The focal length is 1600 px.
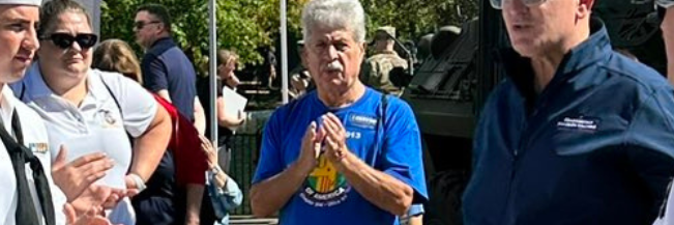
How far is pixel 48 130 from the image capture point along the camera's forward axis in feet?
20.3

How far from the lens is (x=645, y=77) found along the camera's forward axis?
392cm

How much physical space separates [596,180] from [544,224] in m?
0.16

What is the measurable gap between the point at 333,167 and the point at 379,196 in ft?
0.60

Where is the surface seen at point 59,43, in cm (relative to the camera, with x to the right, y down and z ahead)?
(-106, -27, 610)

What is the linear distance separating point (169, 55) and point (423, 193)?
357 centimetres

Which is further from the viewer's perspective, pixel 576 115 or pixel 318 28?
pixel 318 28

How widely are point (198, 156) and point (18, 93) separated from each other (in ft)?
3.68

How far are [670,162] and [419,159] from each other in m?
1.99

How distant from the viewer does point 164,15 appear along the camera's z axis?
9.38 m

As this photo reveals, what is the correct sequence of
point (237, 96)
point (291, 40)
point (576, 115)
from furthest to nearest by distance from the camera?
1. point (291, 40)
2. point (237, 96)
3. point (576, 115)

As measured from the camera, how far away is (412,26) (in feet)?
119

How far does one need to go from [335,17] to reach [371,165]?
1.73 ft

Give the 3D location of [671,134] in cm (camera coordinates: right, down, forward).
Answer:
(77, 5, 378)

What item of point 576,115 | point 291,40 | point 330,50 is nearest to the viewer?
point 576,115

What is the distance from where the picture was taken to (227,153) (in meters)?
12.5

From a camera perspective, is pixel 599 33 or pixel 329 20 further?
pixel 329 20

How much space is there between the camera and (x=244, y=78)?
44.5 m

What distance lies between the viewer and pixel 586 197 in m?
3.75

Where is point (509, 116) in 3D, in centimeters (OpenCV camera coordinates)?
(44, 1, 413)

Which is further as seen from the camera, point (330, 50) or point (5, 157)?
point (330, 50)

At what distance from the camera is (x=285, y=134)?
18.8ft

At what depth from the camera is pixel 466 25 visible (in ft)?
35.1
